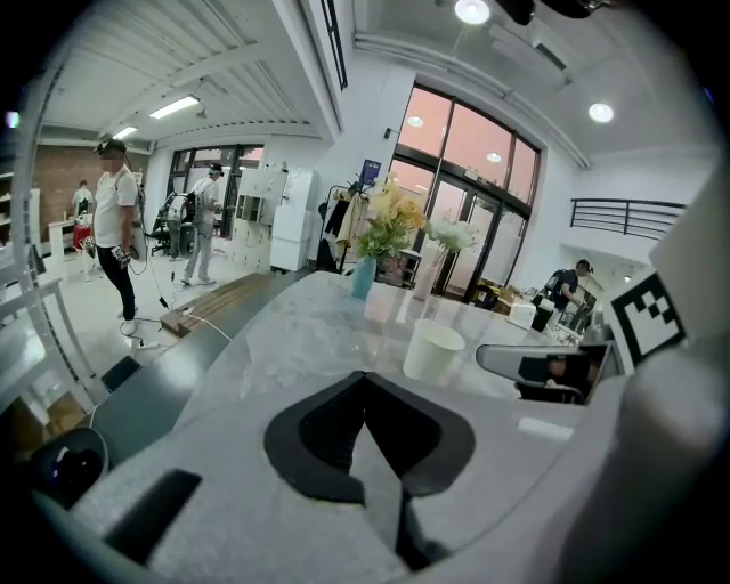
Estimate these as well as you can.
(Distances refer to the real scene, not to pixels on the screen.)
Let me check the distance from the spot at column 404, row 374 to the spot at column 382, row 272.

Approximately 3.28 meters

Let me check the distance from the spot at column 476, row 204 to the spot at column 221, row 339.

Approximately 4.56 meters

Let me check the distance from the spot at column 240, row 292 to the spot at column 384, row 282.

Approximately 2.48 meters

